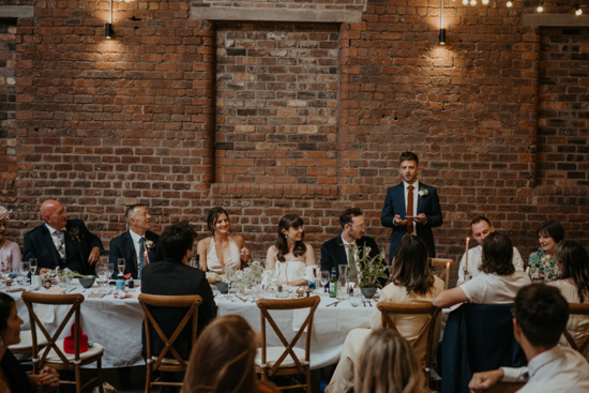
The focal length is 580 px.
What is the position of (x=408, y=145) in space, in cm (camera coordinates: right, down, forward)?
(123, -55, 623)

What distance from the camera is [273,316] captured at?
4129mm

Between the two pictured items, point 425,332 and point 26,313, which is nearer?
point 425,332

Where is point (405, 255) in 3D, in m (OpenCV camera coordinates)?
(0.68, 0.36, 3.54)

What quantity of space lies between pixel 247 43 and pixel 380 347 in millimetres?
5033

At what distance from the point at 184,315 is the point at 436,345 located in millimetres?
1620

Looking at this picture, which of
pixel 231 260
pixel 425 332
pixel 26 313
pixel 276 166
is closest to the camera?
pixel 425 332

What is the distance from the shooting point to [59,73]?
6.30 meters

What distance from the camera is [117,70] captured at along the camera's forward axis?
20.6 feet

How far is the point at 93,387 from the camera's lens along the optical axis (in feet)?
14.7

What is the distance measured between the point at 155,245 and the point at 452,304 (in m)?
2.98

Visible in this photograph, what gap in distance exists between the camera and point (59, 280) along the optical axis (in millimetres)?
4687

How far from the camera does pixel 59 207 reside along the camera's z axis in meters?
5.47

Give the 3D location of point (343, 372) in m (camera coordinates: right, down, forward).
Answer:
(0.31, 1.12, 3.72)

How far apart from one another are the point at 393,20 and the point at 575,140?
7.94ft

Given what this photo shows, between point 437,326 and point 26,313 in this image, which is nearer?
point 437,326

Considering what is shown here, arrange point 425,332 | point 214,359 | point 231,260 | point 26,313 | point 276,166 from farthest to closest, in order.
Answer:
point 276,166 > point 231,260 > point 26,313 > point 425,332 > point 214,359

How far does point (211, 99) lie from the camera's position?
632cm

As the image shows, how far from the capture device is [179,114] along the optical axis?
20.7ft

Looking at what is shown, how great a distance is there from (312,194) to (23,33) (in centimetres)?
351

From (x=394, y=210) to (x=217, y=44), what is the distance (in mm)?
2644

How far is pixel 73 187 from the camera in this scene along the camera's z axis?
6.40m

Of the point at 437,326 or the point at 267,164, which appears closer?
the point at 437,326
